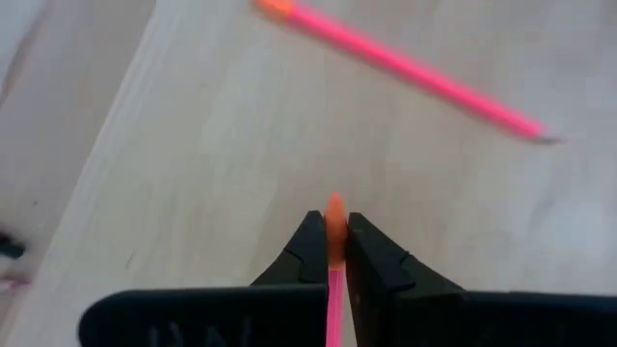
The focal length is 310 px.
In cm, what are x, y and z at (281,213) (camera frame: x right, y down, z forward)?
(-1.6, 2.0, 16.9)

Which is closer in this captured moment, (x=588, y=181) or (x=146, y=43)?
(x=146, y=43)

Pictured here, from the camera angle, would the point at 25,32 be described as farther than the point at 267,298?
Yes

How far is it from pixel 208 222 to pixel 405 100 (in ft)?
0.423

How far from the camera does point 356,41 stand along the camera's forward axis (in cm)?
17.9

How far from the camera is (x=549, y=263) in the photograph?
183mm

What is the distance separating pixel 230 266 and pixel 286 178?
0.055 metres

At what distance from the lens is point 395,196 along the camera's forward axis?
0.577 feet

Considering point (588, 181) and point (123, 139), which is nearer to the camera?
point (123, 139)

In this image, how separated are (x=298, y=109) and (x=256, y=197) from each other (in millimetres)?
53

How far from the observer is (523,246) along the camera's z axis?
0.182m

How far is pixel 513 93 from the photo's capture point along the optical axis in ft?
0.615

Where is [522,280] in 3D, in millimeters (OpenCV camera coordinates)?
(123, 61, 181)

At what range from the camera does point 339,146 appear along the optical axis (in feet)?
0.572

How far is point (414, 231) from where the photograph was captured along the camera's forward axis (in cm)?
17.6

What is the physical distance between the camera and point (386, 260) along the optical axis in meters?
0.070

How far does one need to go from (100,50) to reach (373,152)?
0.157m

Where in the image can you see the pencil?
(335, 253)
